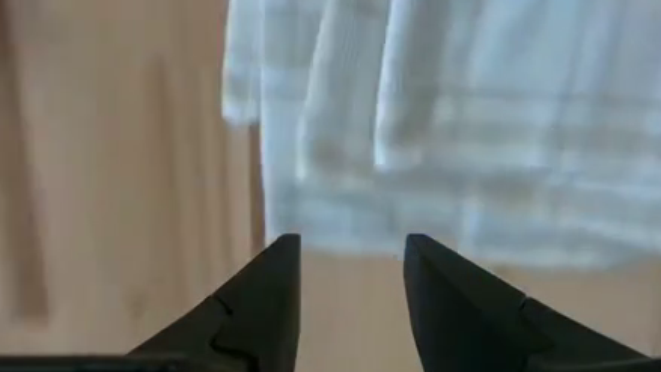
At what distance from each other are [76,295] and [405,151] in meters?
0.160

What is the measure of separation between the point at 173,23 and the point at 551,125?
0.143 meters

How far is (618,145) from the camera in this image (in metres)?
0.177

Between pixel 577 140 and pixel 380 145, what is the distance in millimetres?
70

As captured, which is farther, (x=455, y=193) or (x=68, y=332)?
(x=68, y=332)

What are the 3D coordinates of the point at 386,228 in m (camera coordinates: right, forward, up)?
(0.022, 0.199, -0.017)

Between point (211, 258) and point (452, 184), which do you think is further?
point (211, 258)

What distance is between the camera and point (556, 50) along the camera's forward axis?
6.52 inches

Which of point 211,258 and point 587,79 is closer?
point 587,79

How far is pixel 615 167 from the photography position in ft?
0.589

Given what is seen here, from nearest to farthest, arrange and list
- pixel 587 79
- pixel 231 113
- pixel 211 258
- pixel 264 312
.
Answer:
pixel 264 312 < pixel 587 79 < pixel 231 113 < pixel 211 258

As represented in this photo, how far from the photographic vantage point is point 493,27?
0.166 m

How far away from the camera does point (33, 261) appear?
21.2 cm

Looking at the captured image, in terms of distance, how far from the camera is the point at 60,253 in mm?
211

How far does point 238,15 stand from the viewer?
177mm

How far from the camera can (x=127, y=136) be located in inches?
7.65

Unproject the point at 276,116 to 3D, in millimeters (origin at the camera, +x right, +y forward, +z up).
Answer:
(-21, 186, 27)

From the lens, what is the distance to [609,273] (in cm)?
20.9

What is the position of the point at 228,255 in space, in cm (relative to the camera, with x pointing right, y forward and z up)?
(-4.5, 21.1, -3.0)

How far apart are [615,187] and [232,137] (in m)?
0.146

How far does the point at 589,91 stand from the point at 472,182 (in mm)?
51

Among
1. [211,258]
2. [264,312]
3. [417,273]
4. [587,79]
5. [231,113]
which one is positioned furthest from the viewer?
[211,258]

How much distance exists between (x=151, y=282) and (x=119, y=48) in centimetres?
10.1
